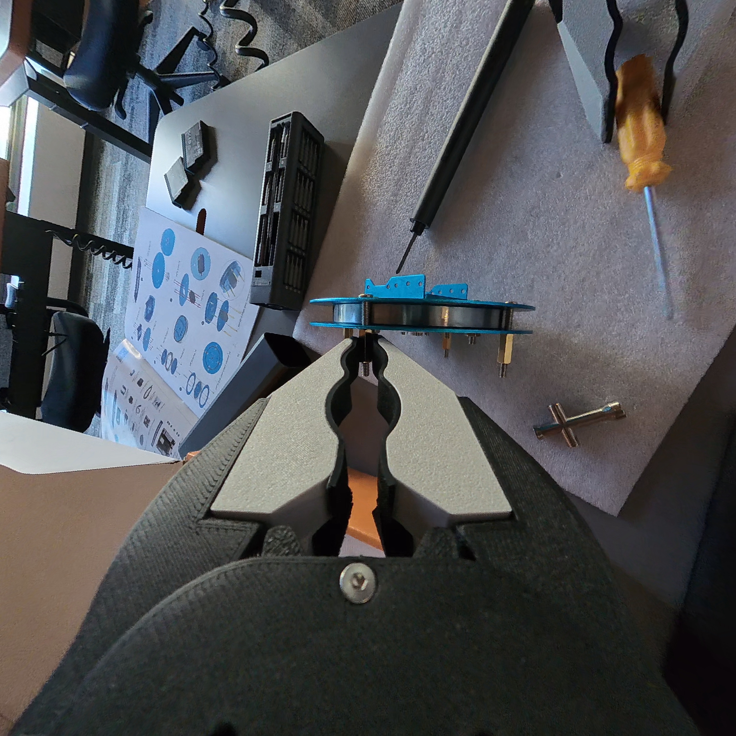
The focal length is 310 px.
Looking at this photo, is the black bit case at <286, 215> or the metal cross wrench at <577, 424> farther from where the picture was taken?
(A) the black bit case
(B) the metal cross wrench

(A) the black bit case

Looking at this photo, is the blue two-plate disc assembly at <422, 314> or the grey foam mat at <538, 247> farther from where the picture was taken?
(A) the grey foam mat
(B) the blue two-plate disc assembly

(A) the grey foam mat

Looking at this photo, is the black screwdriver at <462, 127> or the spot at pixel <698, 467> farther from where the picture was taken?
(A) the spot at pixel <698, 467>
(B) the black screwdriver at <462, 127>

(B) the black screwdriver at <462, 127>

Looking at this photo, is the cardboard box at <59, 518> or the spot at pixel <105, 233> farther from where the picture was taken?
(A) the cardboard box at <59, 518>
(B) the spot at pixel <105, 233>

(B) the spot at pixel <105, 233>

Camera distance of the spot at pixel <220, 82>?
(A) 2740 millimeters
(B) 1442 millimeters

(B) 1442 millimeters

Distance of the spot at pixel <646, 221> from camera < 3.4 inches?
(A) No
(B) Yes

(A) No

